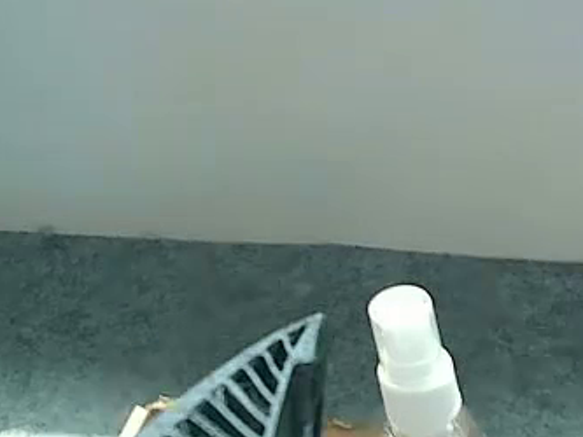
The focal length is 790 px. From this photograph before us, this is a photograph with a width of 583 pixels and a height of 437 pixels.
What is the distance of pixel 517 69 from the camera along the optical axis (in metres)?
0.344

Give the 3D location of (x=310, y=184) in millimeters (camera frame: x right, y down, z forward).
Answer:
(10, -18, 418)

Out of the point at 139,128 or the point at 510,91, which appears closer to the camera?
the point at 510,91

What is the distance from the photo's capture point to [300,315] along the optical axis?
0.409 metres

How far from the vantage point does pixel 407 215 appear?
1.373 ft

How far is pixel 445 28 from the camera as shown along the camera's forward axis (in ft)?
1.110

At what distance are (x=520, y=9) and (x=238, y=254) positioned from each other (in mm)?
208

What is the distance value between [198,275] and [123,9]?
147 mm

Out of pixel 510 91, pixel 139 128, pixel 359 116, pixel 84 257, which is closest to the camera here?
pixel 510 91

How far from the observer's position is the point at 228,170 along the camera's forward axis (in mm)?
423

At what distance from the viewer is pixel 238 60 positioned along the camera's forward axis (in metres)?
0.374

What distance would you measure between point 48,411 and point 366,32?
0.227 meters

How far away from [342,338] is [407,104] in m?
0.121

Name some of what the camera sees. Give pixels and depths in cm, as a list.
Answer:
- pale wall (384,32): 34.7 cm

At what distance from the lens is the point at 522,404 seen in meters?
0.353

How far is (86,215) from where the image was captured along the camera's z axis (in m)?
0.467

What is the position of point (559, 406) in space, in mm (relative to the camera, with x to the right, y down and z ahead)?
(122, 86, 351)

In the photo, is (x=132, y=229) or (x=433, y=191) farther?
(x=132, y=229)
